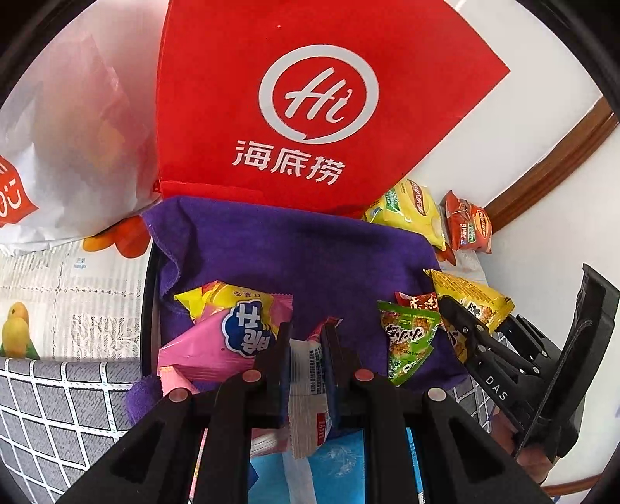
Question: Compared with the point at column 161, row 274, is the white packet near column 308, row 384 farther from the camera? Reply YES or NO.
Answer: NO

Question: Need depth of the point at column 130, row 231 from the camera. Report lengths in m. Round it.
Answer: That's 0.19 meters.

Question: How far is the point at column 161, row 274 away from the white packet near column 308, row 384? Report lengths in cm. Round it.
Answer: It comes to 14 centimeters.

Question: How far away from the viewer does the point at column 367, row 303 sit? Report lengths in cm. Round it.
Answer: Depth: 26 centimeters.

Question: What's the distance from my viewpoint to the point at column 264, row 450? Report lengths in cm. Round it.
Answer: Approximately 9 centimeters.

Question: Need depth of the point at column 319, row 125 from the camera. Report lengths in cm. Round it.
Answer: Approximately 15 centimeters.

